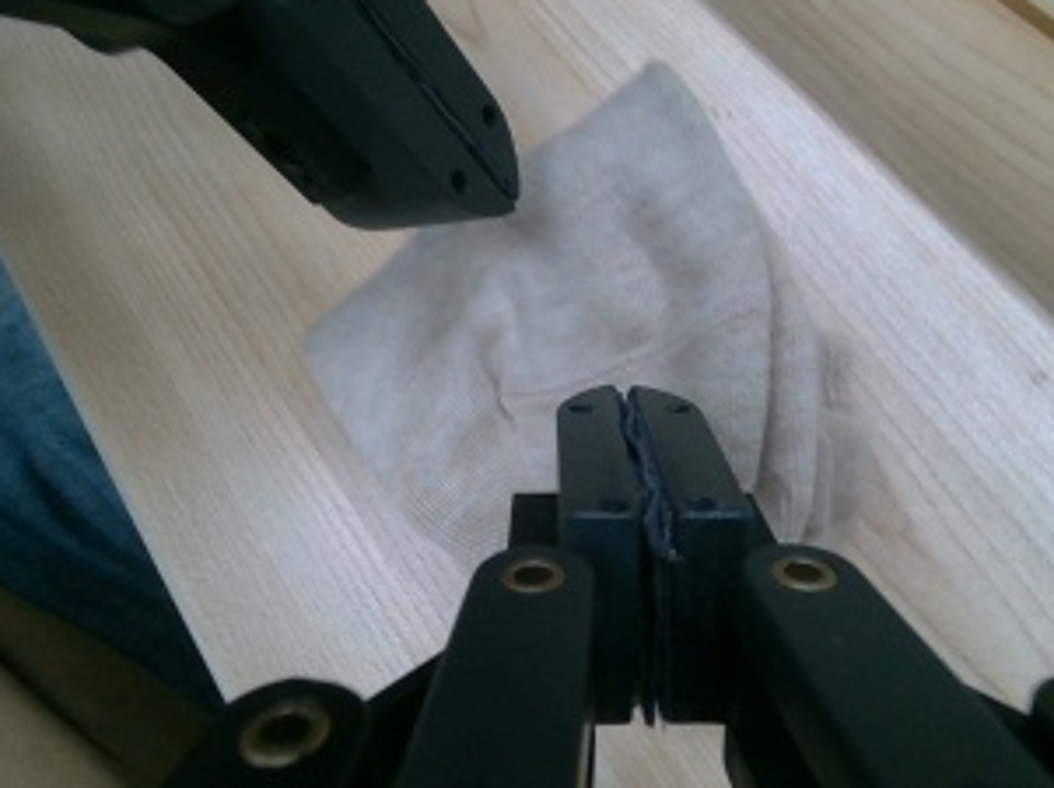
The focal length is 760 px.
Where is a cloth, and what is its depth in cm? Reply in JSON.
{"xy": [590, 309], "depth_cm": 14.7}
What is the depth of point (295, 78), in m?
0.08
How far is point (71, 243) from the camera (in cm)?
18.5
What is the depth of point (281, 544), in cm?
15.6
